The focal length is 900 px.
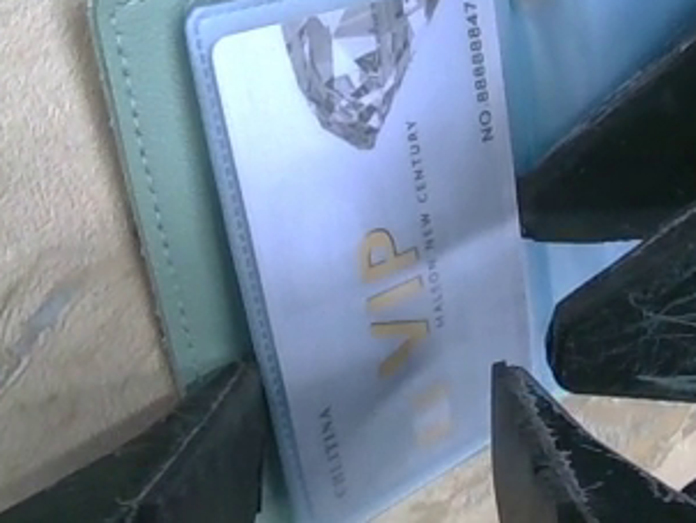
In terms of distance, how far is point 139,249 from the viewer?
0.141 metres

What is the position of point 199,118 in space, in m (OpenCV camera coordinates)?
(-0.022, -0.021, 0.136)

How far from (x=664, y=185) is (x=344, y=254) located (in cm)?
6.3

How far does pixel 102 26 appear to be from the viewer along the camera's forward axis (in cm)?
12.9

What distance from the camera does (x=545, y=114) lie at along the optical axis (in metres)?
0.166

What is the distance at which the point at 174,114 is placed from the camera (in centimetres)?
13.5

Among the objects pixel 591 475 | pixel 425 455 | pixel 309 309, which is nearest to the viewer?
pixel 591 475

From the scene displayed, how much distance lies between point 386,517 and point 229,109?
91 millimetres

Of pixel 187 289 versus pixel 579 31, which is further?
pixel 579 31

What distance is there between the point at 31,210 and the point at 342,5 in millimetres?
55

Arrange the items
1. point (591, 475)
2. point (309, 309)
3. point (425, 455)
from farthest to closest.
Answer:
point (425, 455) > point (309, 309) > point (591, 475)

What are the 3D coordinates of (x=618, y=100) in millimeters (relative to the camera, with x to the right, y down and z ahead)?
(49, -29, 159)

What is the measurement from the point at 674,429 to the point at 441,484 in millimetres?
77

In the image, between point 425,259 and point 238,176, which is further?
point 425,259

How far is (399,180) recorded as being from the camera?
0.151 metres

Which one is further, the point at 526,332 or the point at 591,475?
the point at 526,332

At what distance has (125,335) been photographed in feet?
0.468

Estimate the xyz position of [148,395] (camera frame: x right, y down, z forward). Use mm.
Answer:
(-32, 21, 147)

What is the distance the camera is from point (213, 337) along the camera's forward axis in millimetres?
147

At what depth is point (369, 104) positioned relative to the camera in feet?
0.474

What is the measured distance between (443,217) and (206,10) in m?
0.054

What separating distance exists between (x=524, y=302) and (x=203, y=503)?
0.088 m

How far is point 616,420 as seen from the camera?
21.4cm
